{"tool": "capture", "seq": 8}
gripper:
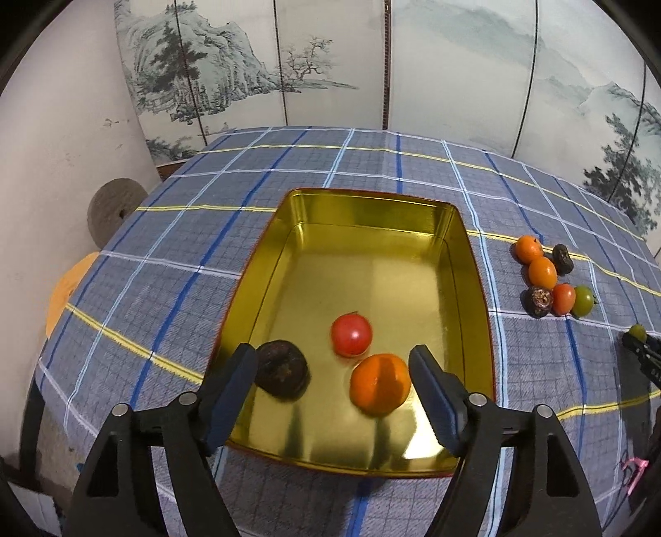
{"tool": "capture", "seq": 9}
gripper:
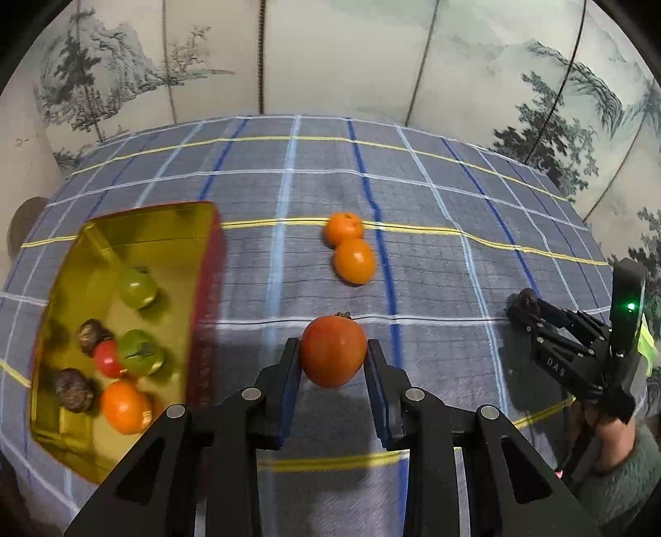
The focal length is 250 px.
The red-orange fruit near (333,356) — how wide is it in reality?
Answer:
2.9cm
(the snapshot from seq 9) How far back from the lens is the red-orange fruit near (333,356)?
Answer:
10.1cm
